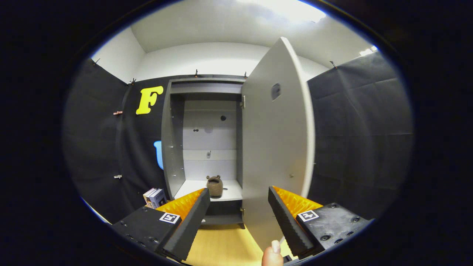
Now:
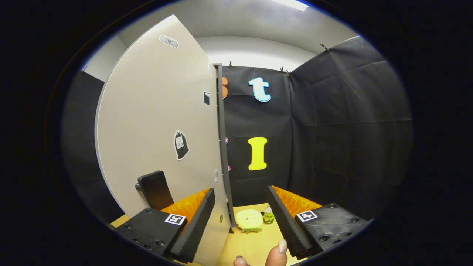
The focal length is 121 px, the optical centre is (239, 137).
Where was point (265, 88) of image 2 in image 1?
hidden
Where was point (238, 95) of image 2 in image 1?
hidden
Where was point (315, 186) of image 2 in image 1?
[314, 189]
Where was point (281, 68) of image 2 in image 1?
hidden
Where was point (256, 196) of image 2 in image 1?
hidden
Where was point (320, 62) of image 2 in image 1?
[327, 79]
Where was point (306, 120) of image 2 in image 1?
hidden
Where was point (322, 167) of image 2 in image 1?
[321, 172]
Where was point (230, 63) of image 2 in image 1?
[245, 73]
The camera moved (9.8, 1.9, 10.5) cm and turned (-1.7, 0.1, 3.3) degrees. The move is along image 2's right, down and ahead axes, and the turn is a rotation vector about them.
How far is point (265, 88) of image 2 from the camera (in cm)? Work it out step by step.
Match in image 1: hidden, so can't triangulate
Depth ≈ 92.6 cm
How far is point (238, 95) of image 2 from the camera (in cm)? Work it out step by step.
Match in image 1: hidden, so can't triangulate
Depth ≈ 90.0 cm
